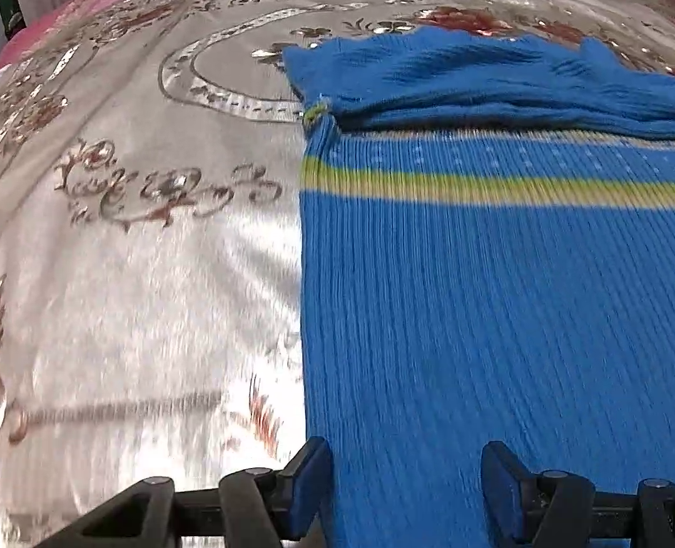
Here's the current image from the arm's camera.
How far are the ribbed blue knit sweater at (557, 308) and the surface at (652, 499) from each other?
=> 5 in
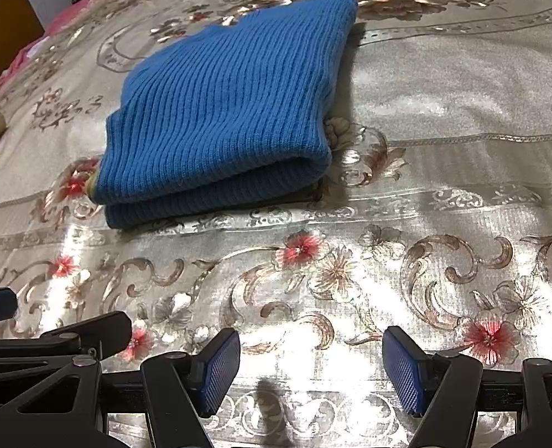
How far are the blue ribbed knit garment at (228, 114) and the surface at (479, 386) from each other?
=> 8 in
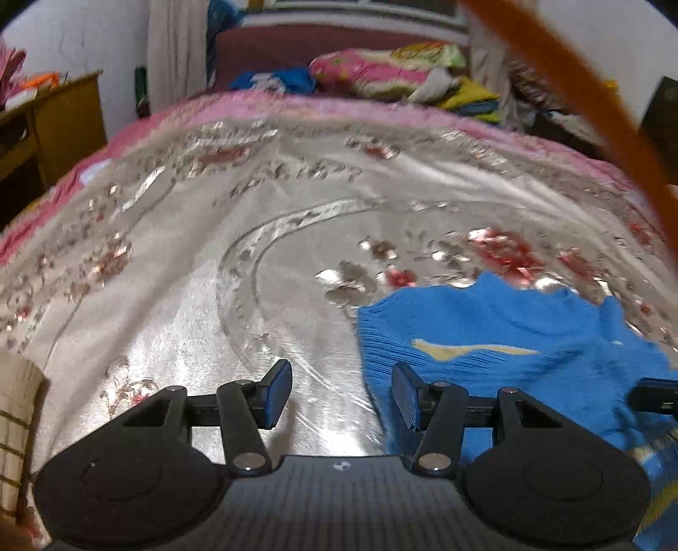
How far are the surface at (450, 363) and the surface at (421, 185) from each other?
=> 13 in
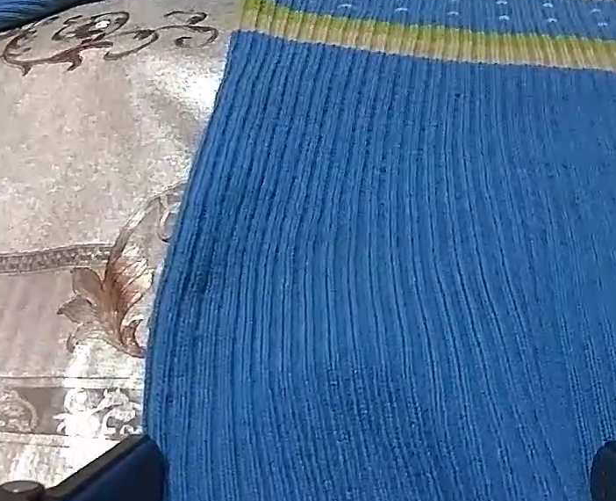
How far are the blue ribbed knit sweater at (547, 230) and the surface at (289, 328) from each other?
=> 3 in
